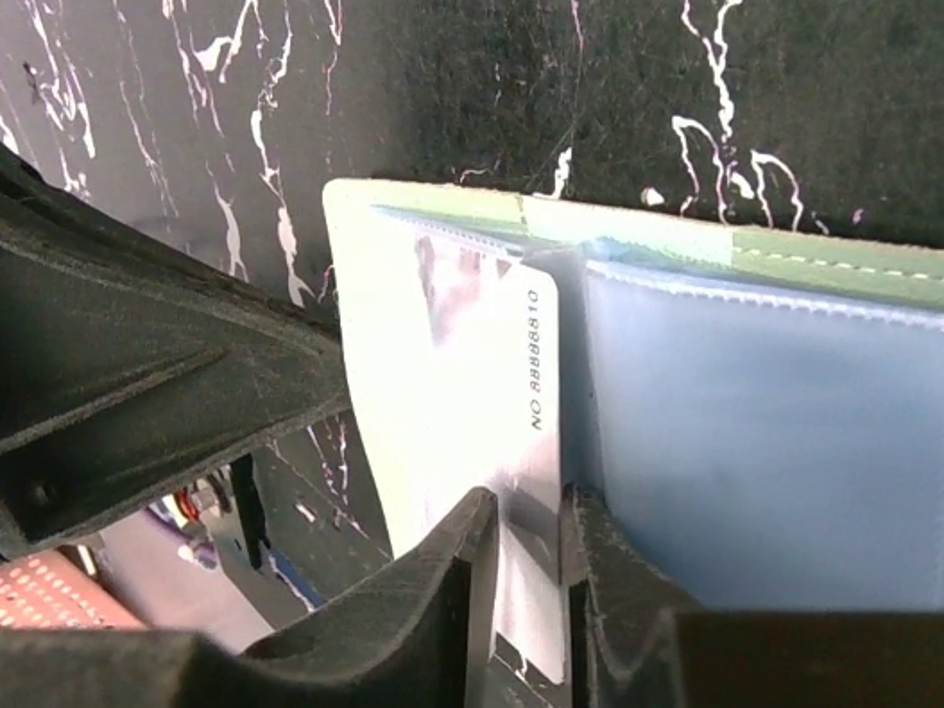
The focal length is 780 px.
Input: Looking across the image horizontally, which side of the whitish pocketed card are the gripper fingers on?
Output: right
Input: Left or right in the image: which way should the card holder at (805,409) be moved to line up with the gripper?
Output: left
Input: to bring the card holder at (805,409) to the whitish pocketed card, closer to camera or farther from camera?
Output: farther
